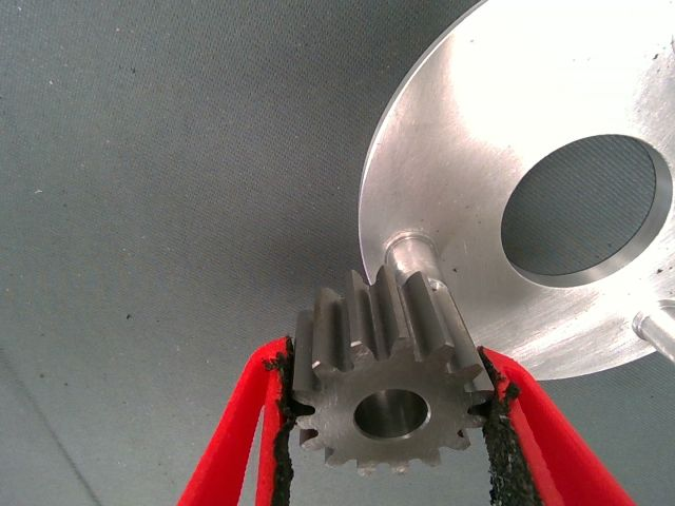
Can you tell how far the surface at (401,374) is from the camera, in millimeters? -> Approximately 76 millimeters.
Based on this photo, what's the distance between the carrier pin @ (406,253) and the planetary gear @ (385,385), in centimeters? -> Approximately 5.0 centimeters.
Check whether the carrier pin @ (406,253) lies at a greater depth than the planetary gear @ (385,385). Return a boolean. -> True
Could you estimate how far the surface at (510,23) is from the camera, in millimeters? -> Approximately 97 millimeters.
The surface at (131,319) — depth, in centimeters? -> Approximately 14.7 centimeters.
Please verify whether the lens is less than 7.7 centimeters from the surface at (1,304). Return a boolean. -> False
